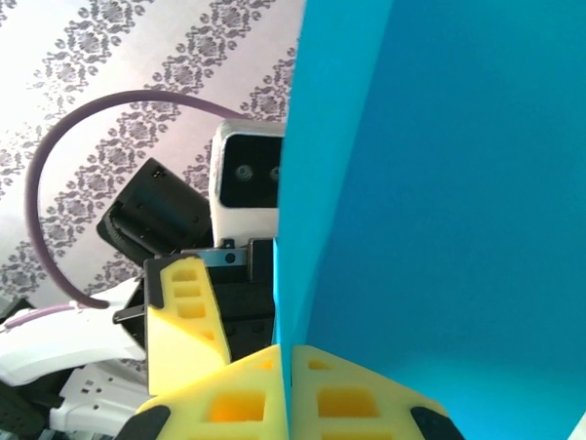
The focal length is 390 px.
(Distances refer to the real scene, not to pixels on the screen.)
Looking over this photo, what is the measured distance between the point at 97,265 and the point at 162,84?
0.348 metres

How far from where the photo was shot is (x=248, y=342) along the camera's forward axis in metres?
0.199

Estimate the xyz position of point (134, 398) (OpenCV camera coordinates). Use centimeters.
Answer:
(-18.8, 21.1, 44.9)

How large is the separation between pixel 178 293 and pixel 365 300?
75mm

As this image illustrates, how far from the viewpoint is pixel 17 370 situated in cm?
37.4

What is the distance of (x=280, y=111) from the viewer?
698 mm

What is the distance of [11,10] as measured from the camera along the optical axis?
59.2 centimetres

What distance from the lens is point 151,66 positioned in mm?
643

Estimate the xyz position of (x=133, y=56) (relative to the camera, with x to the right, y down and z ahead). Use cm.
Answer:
(-26.8, -27.4, 63.5)

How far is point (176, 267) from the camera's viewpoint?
16.7cm

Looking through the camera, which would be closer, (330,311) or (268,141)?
(330,311)

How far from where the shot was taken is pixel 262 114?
694 millimetres

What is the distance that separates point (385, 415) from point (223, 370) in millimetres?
32

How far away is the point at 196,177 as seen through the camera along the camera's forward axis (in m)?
0.695

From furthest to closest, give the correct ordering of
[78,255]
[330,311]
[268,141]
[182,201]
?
1. [78,255]
2. [182,201]
3. [268,141]
4. [330,311]

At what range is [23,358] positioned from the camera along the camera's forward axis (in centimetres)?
36.7

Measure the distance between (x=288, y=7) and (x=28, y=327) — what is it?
23.99 inches

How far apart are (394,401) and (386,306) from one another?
0.234 feet

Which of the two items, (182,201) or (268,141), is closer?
(268,141)

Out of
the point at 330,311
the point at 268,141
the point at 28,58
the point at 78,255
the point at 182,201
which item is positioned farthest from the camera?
the point at 78,255

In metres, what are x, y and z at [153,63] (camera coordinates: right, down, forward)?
(-0.236, -0.264, 0.643)

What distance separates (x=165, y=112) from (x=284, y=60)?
0.750ft
